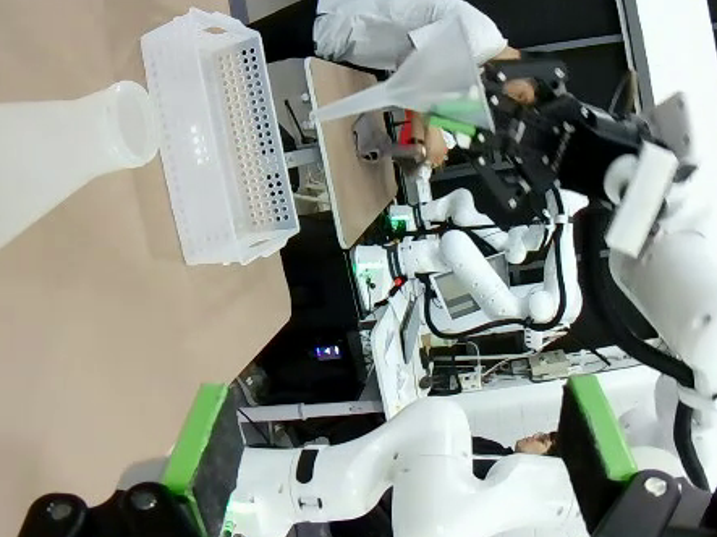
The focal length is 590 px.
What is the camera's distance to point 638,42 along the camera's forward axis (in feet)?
12.87

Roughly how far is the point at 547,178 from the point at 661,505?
0.39m

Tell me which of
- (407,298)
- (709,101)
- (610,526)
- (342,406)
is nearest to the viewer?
(610,526)

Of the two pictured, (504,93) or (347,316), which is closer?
(504,93)

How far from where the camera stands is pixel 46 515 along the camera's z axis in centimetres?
9.2

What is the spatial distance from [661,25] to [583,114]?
168.75 inches

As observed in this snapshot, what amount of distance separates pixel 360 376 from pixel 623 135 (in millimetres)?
2534

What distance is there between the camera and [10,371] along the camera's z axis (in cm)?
36.9

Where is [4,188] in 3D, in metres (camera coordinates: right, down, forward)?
(-0.224, -0.047, 0.319)

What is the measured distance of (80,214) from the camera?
1.557 ft

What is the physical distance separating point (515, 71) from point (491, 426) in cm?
418.0

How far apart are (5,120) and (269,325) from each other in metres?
0.57

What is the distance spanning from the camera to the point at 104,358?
0.48 m

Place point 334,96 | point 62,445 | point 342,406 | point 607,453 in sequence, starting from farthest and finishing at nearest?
point 342,406
point 334,96
point 62,445
point 607,453

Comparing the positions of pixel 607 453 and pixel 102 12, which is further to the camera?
pixel 102 12

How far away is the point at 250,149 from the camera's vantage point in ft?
2.62

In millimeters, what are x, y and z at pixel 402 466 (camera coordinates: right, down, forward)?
(55, 265, 750)

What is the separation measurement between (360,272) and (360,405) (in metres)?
0.48

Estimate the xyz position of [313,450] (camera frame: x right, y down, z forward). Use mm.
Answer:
(-67, 261, 811)

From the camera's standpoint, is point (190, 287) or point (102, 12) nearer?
point (102, 12)

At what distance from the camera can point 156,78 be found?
1.983 ft

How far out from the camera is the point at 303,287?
1.97 m

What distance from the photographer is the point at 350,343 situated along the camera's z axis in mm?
2824
